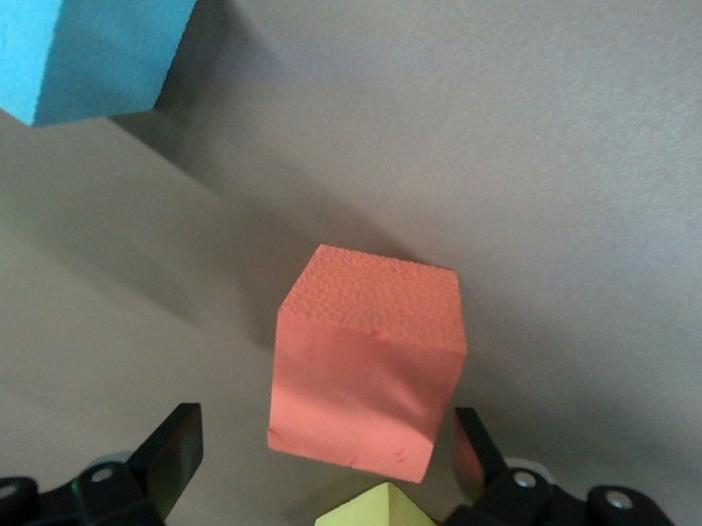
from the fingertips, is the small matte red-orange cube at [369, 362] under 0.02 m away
No.
